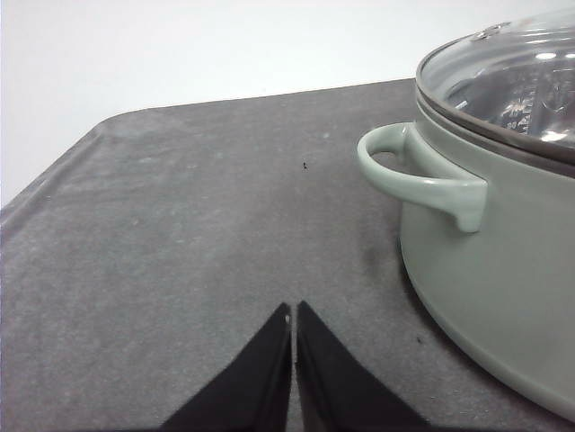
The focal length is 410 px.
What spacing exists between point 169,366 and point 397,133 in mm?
200

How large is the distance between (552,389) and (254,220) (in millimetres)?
271

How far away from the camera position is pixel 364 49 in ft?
2.25

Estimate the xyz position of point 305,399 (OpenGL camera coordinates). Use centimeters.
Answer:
(0.1, -4.6, -10.3)

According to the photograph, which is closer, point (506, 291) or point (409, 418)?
point (409, 418)

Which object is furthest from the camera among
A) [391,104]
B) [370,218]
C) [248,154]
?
[391,104]

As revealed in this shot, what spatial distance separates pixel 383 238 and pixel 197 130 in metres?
0.40

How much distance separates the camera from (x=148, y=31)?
0.67 meters

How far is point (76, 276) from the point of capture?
0.35 metres

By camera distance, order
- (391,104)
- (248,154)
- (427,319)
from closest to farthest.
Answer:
1. (427,319)
2. (248,154)
3. (391,104)

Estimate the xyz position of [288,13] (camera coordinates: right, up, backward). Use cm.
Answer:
(-1.6, 32.2, -65.5)

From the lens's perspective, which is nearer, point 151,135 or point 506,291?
point 506,291

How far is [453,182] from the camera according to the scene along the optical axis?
0.549 ft

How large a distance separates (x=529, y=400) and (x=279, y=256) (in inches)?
7.84

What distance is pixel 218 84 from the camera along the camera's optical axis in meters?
0.72

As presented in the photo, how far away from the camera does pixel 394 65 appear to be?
701 mm

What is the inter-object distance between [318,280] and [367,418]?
24.2 cm

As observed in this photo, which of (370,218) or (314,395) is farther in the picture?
(370,218)

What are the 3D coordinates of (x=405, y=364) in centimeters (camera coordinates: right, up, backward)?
(6.3, -8.8, -24.2)

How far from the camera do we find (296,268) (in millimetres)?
326

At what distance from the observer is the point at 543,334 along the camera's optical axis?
0.556 feet

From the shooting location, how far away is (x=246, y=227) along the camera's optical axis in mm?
383

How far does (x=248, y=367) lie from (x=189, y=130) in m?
0.59
